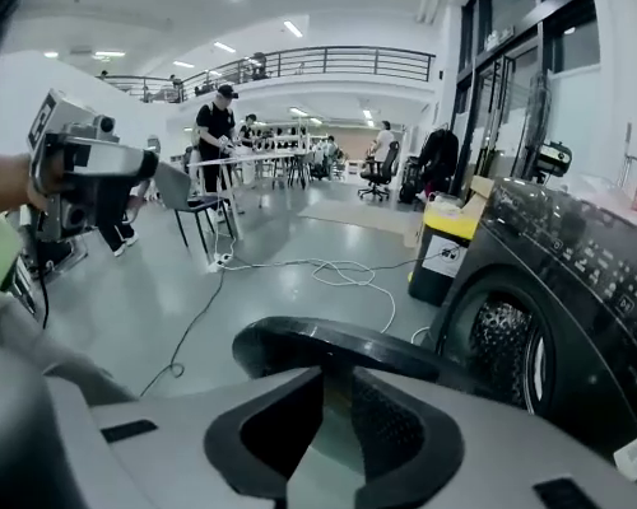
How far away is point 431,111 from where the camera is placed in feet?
11.23

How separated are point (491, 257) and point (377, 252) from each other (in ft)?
4.71

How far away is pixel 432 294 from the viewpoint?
3.614 feet

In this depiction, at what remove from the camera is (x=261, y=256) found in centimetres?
164.5

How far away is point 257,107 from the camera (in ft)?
18.25

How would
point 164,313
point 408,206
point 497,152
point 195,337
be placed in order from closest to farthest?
point 195,337
point 164,313
point 497,152
point 408,206

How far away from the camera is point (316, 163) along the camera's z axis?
551.7 cm

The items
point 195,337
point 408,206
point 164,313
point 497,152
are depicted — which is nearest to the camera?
point 195,337

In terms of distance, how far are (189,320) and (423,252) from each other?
57.28 inches

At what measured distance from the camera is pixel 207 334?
92.5cm

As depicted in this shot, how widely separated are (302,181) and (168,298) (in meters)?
3.75

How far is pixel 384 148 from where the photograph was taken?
3576 mm

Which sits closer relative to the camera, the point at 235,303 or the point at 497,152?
the point at 235,303

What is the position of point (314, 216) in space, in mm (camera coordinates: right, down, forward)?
(-62, -497, 2560)

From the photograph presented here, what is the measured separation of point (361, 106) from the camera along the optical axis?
4.78 m

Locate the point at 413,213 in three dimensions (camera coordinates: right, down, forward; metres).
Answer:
(1.581, -0.733, 3.025)

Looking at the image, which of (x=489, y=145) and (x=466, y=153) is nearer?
(x=489, y=145)

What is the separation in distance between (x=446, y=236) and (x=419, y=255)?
22.3 cm

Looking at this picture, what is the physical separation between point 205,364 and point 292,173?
4325mm

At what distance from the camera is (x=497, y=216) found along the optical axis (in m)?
0.34

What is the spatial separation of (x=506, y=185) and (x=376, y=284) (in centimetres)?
109.2

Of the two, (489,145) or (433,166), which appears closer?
(489,145)

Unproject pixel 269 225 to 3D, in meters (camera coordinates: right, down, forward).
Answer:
(-0.576, -0.341, 2.273)
